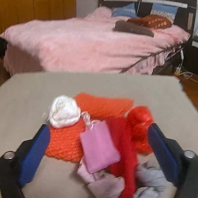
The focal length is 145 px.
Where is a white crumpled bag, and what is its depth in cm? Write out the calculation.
Position in the image: (65, 112)
Edge pixels: (54, 98), (70, 125)
Span in pixels = √((70 - 54)² + (125 - 98)²) = 31 px
Actual span ≈ 5.4 cm
Distance from the camera = focal length × actual span / span in pixels = 145 × 5.4 / 31 = 25.3 cm
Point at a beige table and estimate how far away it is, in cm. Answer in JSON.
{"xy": [5, 114], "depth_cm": 28.7}
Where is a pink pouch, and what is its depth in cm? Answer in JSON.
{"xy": [99, 146], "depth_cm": 18.4}
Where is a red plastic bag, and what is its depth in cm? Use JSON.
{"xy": [140, 123], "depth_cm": 21.9}
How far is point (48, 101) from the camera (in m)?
0.335
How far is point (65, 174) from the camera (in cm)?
18.2
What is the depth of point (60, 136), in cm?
22.6
